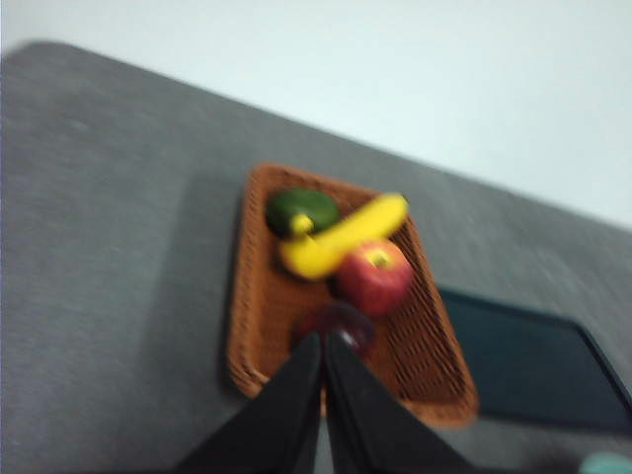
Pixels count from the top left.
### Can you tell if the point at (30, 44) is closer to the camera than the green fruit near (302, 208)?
no

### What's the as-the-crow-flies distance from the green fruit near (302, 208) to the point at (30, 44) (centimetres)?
47.3

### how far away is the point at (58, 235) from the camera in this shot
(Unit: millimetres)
393

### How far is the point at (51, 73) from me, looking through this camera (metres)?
0.582

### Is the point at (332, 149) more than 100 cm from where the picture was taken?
no

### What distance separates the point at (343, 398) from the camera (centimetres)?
8.7

